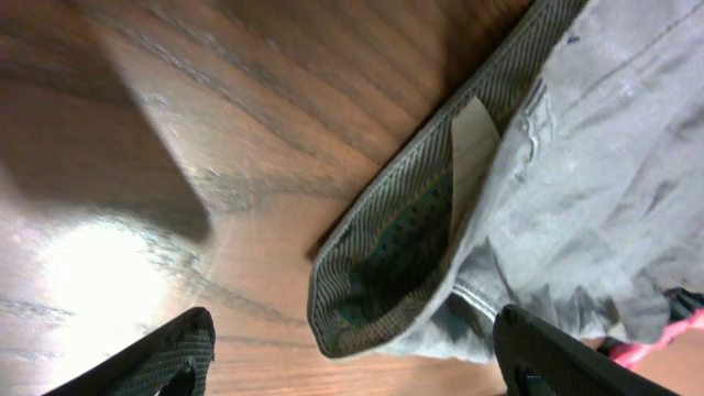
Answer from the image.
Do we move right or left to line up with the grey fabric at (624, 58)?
right
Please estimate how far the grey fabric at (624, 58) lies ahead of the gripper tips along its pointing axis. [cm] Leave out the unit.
8.8
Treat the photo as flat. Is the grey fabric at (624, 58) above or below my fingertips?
above
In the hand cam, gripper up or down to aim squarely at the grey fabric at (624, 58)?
up
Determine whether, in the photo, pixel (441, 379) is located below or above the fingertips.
below
